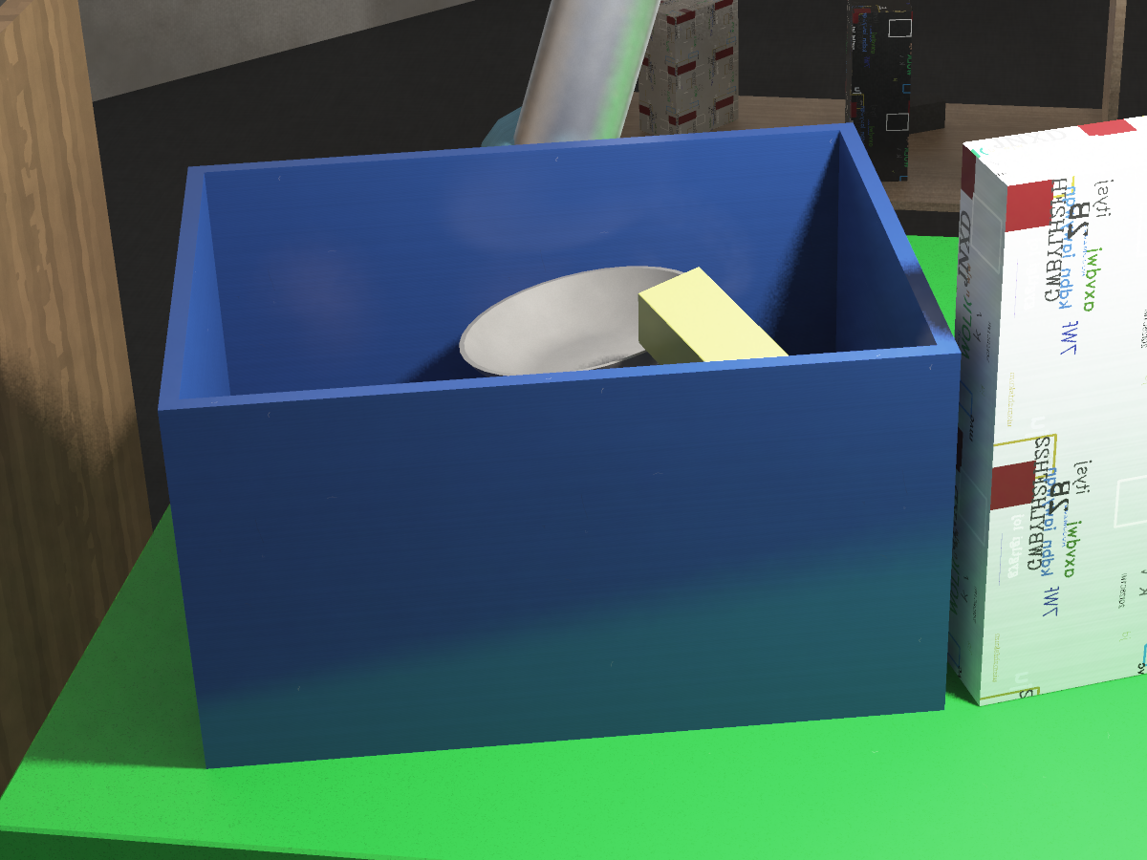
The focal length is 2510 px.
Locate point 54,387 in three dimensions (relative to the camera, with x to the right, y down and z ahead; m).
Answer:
(-0.394, -0.032, 1.901)

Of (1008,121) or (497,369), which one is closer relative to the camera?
(497,369)

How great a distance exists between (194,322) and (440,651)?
22.3 centimetres

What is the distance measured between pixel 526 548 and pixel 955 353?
9.45 inches

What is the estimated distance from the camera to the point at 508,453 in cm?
126.0

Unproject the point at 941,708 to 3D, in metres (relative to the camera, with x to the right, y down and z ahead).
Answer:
(0.200, 0.151, 1.361)

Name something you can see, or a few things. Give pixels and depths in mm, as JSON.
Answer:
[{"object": "bowl", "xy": [565, 325], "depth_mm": 1503}]

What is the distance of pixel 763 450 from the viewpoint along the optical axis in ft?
4.172

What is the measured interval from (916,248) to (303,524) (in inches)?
28.85

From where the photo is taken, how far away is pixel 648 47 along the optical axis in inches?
109.39

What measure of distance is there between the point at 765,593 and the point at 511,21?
9.360ft

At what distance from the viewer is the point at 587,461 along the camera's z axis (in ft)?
4.153

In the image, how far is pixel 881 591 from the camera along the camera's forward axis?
1.320 metres

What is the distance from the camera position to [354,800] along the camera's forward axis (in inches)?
51.66

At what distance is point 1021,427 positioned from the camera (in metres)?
1.281

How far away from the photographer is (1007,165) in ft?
4.031

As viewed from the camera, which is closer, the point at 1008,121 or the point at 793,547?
the point at 793,547
